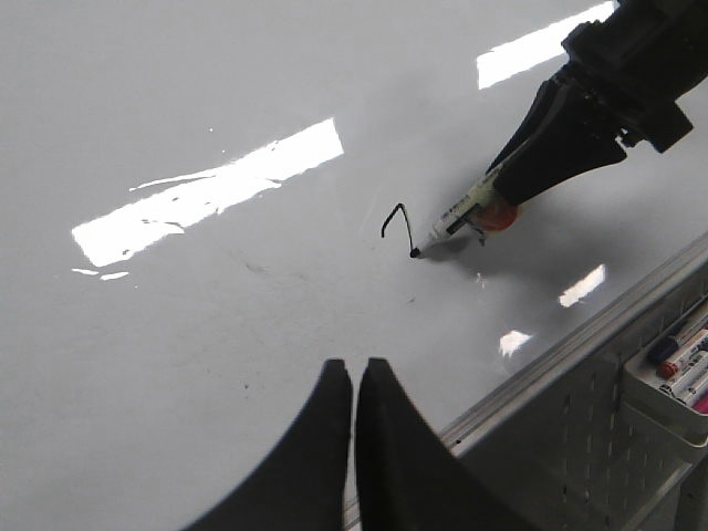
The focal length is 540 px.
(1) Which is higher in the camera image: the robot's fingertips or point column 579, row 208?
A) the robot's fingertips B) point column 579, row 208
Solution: B
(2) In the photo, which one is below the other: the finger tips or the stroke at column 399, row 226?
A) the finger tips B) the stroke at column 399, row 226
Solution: A
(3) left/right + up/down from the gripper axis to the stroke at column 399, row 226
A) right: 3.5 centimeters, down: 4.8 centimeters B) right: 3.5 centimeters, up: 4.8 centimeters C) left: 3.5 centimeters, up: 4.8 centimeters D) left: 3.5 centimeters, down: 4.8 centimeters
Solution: A
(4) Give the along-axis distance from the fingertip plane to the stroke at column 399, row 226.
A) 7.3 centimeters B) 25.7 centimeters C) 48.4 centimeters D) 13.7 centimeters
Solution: B
